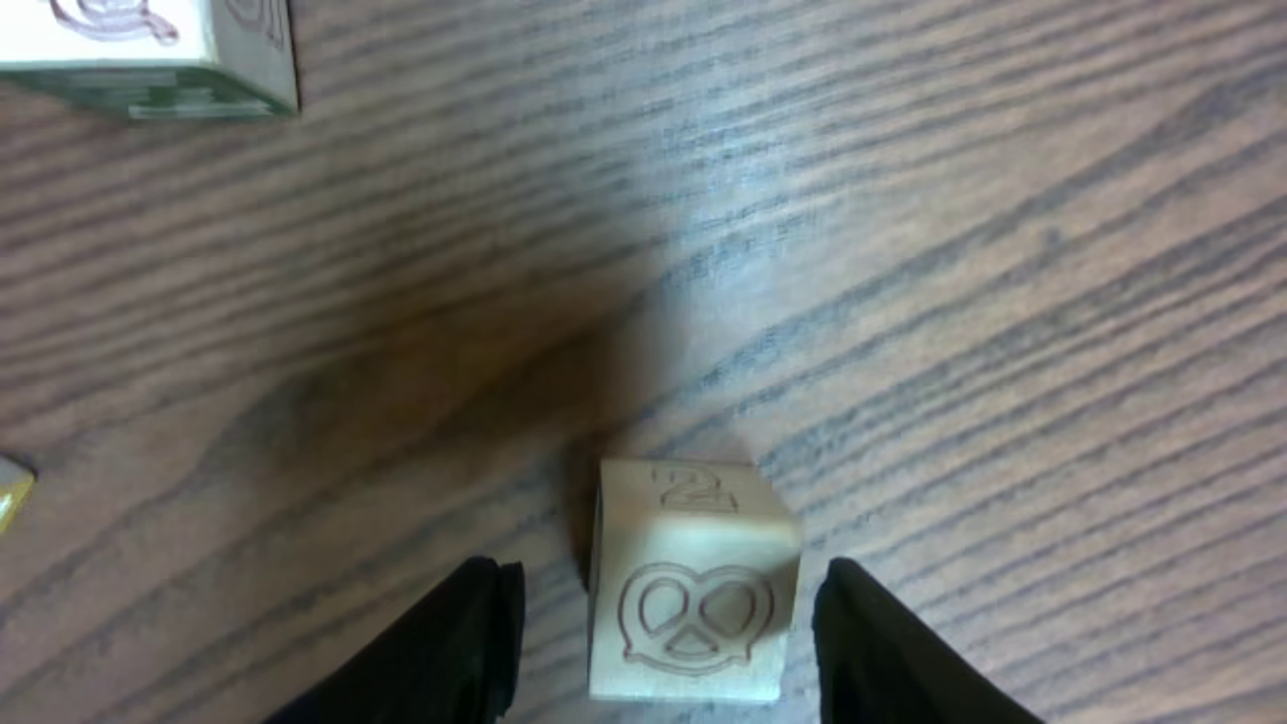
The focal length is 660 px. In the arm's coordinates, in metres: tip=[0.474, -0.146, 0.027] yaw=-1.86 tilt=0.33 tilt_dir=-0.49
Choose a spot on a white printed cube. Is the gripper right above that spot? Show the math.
White printed cube: pixel (698, 535)
Where the gripper would land: (638, 591)
Offset right in the picture ≈ 0.009 m
Offset up in the picture ≈ 0.008 m
Picture right, in the arm's axes = (cos(yaw), sin(yaw)) = (cos(-1.86), sin(-1.86)) = (-0.285, -0.958)
Picture up, in the arm's axes = (-sin(yaw), cos(yaw)) = (0.958, -0.285)
Move = offset right × picture right + offset up × picture up = 0.009 × (-0.285, -0.958) + 0.008 × (0.958, -0.285) = (0.005, -0.011) m
New position = tip + move = (0.474, -0.146) + (0.005, -0.011) = (0.479, -0.157) m
Distance to move = √(0.005² + (-0.011)²) = 0.012 m
Lined up (within 0.02 m)? 0.012 < 0.02, so yes
